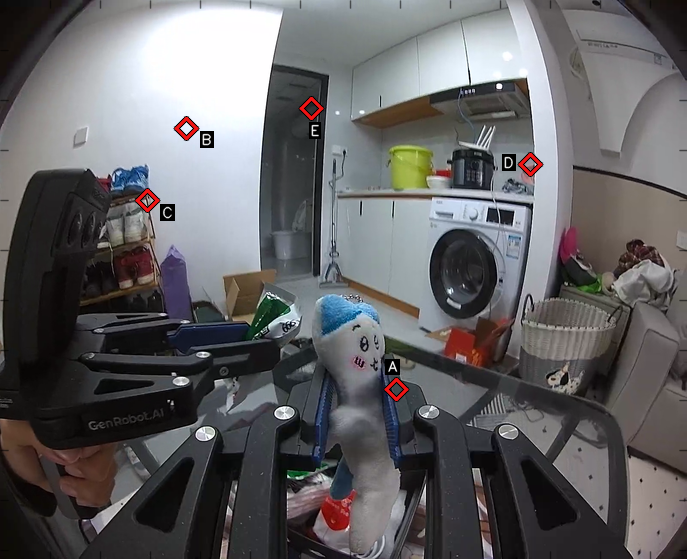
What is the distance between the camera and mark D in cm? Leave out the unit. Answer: 134.4
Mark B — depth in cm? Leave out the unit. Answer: 101.5
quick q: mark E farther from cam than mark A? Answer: Yep.
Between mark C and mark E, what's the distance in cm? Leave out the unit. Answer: 187.2
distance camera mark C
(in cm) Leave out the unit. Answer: 90.4
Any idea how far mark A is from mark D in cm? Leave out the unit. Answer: 197.5
